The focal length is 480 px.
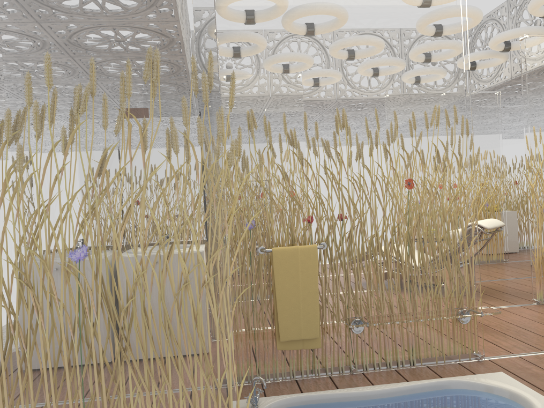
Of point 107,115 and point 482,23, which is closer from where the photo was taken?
point 107,115

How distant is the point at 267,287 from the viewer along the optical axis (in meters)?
3.00

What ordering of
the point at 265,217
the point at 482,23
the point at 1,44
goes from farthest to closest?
1. the point at 482,23
2. the point at 265,217
3. the point at 1,44

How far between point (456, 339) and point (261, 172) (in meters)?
1.70

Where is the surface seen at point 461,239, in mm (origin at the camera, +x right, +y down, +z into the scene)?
(1256, 235, 3155)

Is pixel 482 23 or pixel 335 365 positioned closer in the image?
pixel 335 365

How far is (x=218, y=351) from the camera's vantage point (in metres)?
1.71

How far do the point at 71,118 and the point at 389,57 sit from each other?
2.15 m

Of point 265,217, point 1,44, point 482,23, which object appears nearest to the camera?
point 1,44

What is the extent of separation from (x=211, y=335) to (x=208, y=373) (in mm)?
139

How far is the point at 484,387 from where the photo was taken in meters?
2.81

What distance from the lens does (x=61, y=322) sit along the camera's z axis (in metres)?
1.65

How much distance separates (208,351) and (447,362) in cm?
207

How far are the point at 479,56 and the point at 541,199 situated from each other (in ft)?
9.96

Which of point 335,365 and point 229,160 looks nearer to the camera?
point 229,160

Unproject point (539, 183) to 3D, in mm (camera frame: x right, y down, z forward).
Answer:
(2577, -196, 4579)

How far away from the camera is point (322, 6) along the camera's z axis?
3.03 metres

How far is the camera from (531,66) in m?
4.56

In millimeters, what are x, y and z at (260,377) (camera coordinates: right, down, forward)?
(-65, 959, 2625)

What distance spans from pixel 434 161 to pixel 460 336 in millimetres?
1173

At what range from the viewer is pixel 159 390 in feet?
5.54

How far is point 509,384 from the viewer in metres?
2.77

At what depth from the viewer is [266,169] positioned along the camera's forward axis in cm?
299
